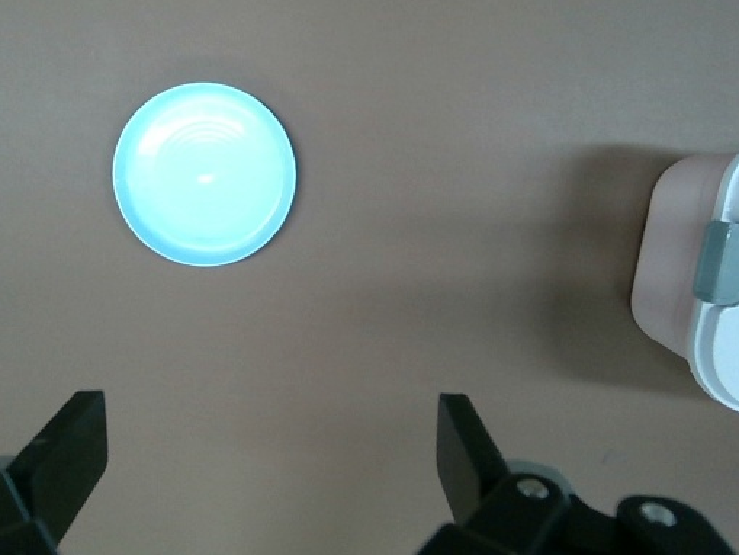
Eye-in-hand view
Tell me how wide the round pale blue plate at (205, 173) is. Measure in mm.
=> 187
